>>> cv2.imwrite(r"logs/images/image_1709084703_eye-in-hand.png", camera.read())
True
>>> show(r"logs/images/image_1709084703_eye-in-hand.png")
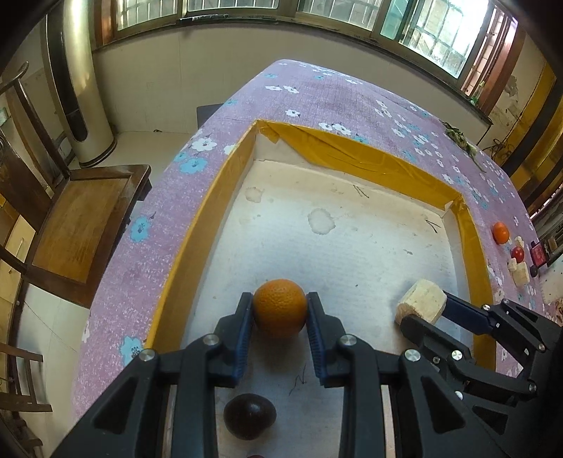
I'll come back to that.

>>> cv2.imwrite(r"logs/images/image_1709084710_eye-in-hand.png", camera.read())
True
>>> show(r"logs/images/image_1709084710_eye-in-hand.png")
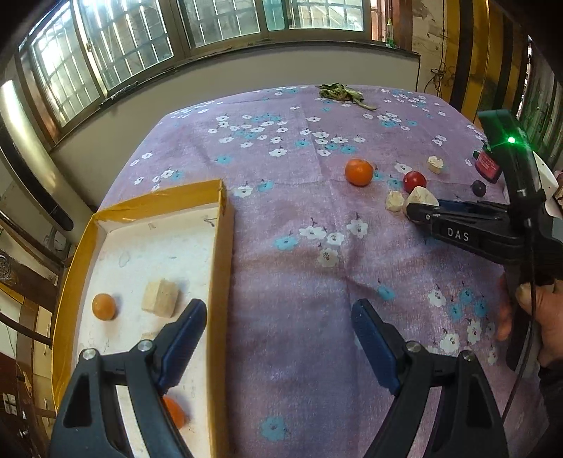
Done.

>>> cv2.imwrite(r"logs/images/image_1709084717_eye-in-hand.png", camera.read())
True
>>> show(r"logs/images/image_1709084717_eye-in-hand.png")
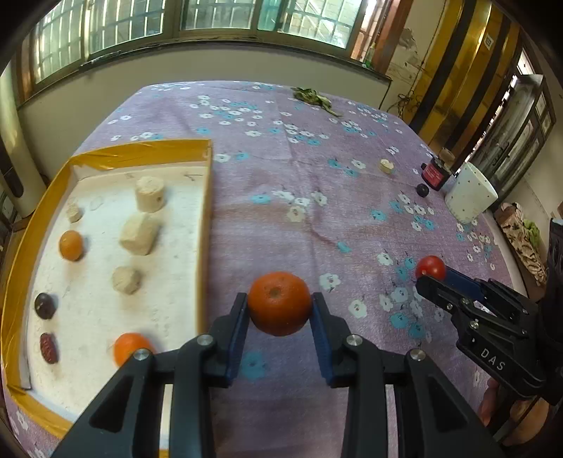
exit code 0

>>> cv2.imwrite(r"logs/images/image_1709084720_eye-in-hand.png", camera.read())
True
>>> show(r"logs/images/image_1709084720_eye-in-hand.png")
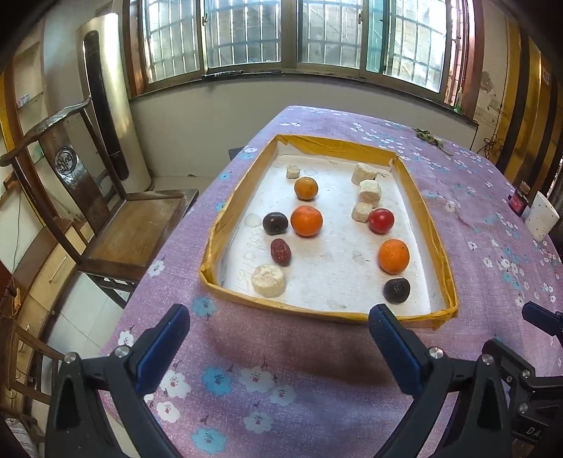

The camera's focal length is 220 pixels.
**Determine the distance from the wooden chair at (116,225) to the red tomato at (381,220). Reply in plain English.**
Looks like 861mm.

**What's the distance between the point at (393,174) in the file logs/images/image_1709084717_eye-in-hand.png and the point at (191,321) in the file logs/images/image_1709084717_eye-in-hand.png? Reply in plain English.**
Somewhere around 402mm.

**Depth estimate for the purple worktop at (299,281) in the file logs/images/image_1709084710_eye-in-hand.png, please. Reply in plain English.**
Somewhere near 192mm.

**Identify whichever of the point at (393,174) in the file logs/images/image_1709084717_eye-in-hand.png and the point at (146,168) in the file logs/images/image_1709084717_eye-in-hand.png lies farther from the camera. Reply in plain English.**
The point at (393,174) in the file logs/images/image_1709084717_eye-in-hand.png sits farther back.

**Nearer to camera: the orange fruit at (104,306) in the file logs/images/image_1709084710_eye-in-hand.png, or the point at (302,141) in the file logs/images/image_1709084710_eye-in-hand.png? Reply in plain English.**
The nearer one is the orange fruit at (104,306) in the file logs/images/image_1709084710_eye-in-hand.png.

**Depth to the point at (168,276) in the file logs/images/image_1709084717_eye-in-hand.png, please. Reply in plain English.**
Roughly 174mm from the viewpoint.

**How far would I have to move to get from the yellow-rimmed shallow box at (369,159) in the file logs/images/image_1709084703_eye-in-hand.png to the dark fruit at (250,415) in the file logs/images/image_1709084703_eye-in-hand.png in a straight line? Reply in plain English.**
Approximately 211mm.

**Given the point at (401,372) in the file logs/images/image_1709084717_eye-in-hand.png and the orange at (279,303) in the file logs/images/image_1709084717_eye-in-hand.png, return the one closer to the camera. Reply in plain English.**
Should be the point at (401,372) in the file logs/images/image_1709084717_eye-in-hand.png.

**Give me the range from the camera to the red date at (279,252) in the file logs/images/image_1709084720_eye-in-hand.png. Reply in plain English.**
Somewhere near 208mm.

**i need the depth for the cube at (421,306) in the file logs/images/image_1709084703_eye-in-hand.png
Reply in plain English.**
About 117mm from the camera.

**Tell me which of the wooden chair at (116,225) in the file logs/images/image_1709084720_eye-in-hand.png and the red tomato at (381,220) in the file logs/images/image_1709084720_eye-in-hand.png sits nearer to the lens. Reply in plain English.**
The nearer one is the red tomato.

